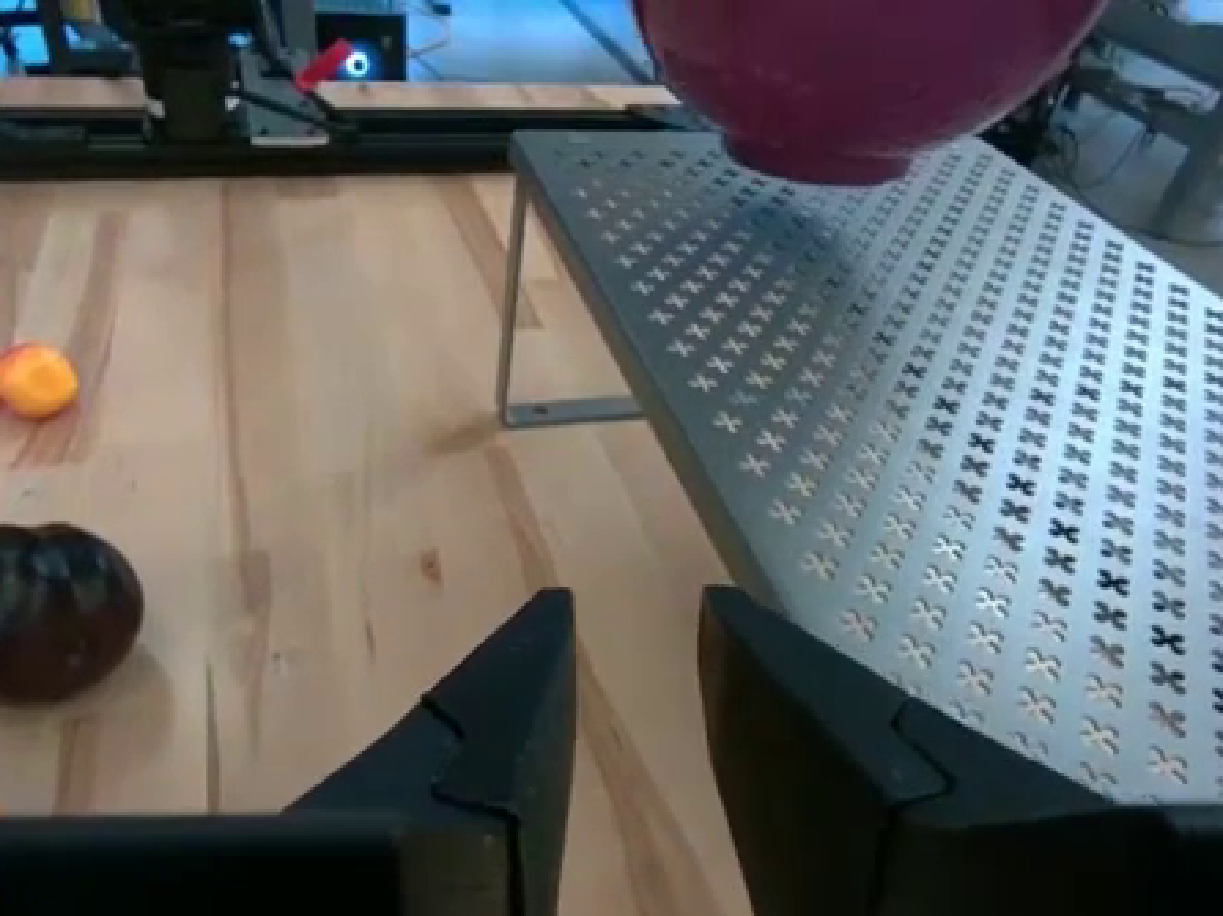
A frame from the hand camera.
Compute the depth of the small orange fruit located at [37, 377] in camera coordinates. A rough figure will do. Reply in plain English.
It's roughly 387 millimetres from the lens.
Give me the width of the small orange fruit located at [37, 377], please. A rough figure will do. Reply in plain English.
32 millimetres or so.
